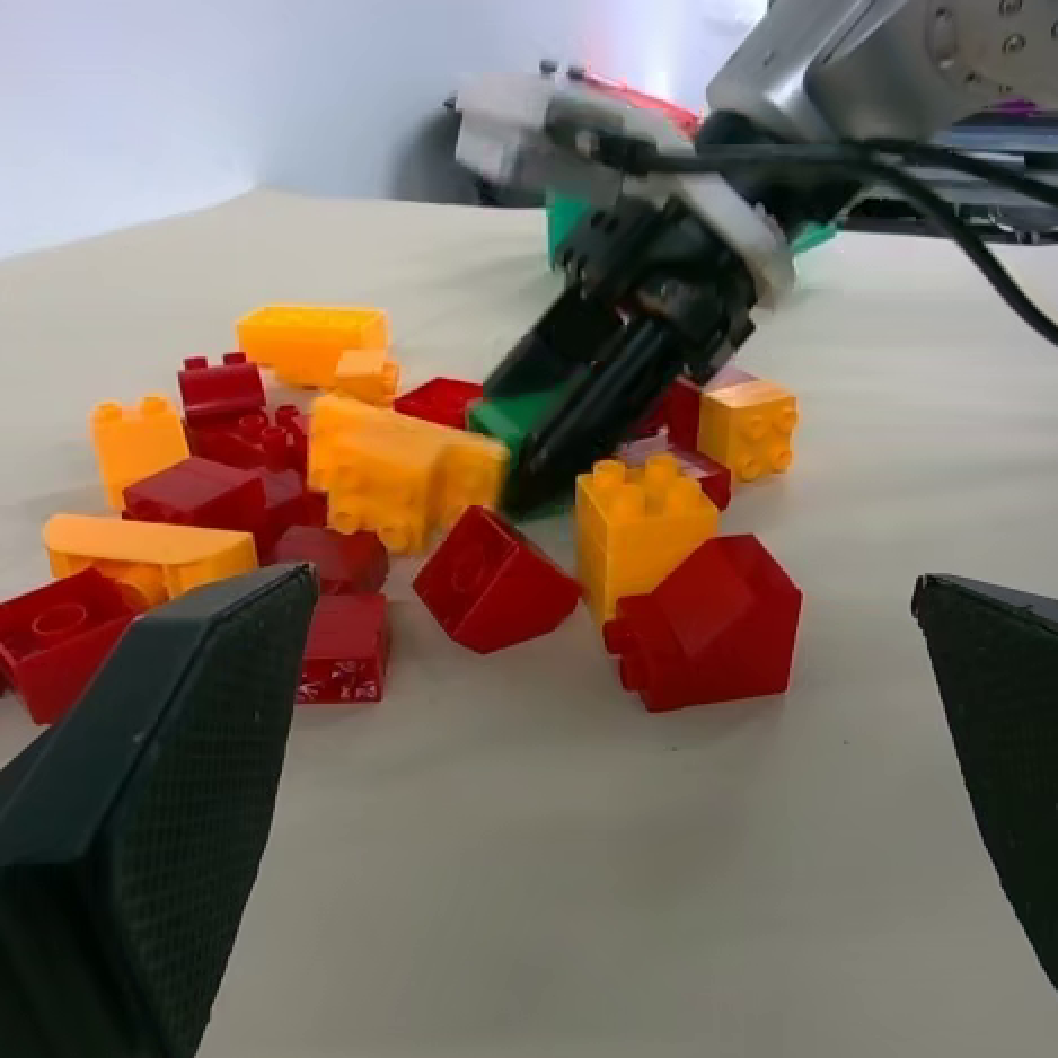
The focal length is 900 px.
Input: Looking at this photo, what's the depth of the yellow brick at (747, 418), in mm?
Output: Maybe 320 mm.
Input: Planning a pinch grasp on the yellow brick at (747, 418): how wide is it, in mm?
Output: Approximately 36 mm.
